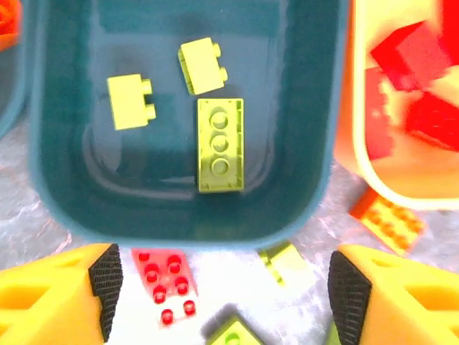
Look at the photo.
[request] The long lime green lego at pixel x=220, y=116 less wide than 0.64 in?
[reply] no
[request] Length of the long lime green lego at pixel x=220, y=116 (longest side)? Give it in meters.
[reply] 0.064 m.
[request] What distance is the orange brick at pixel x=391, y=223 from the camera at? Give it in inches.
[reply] It's 10.5 in away.
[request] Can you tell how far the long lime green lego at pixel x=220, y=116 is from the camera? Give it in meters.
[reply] Approximately 0.246 m.
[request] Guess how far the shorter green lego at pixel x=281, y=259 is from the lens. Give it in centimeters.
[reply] 24.1 cm or so.
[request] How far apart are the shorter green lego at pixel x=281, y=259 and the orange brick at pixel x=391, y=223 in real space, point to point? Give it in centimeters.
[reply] Best guess: 9.4 cm.
